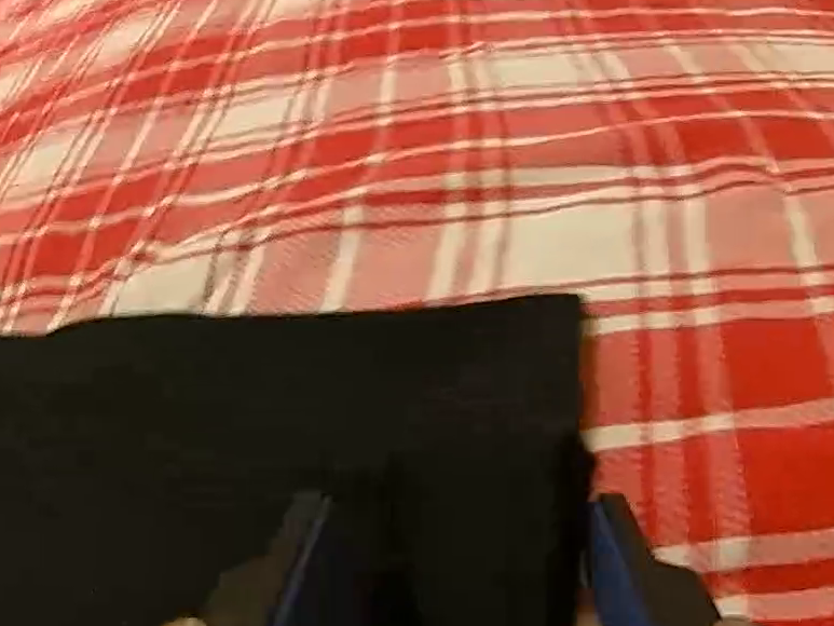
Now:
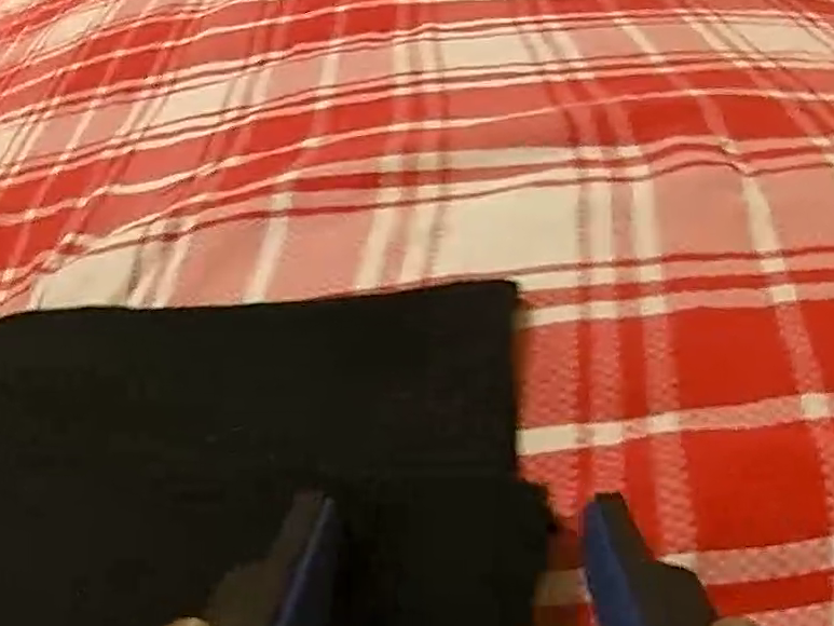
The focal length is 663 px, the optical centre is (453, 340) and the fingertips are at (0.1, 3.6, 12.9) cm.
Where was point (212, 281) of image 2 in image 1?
[288, 290]
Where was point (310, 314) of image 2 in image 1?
[385, 323]
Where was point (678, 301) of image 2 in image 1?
[727, 312]
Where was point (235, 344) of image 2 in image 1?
[295, 350]
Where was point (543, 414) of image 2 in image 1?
[608, 415]
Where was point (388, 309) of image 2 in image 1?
[461, 319]
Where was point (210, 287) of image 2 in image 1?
[287, 296]
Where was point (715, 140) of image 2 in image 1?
[758, 160]
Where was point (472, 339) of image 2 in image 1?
[535, 347]
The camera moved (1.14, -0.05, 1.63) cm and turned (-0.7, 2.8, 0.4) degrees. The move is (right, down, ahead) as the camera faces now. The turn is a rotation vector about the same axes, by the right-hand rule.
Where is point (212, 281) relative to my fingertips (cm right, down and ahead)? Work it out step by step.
Same point in image 1: (288, 290)
Lens distortion: too large to triangulate
Depth ≈ 22.2 cm
Right of the camera ≈ -8.5 cm
Down from the camera ≈ -2.1 cm
From the fingertips = (right, down, depth) − fingertips = (-8.5, -2.1, 22.2) − (0.1, 3.6, 12.9) = (-8.6, -5.7, 9.3) cm
Would closing now pinch that exact spot? no
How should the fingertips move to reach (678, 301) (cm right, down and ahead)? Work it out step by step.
Same point in image 1: (727, 312)
Lens distortion: too large to triangulate
Depth ≈ 17.8 cm
Right of the camera ≈ 6.3 cm
Down from the camera ≈ -1.1 cm
From the fingertips = (right, down, depth) − fingertips = (6.3, -1.1, 17.8) − (0.1, 3.6, 12.9) = (6.2, -4.7, 4.9) cm
Would closing now pinch that exact spot? no
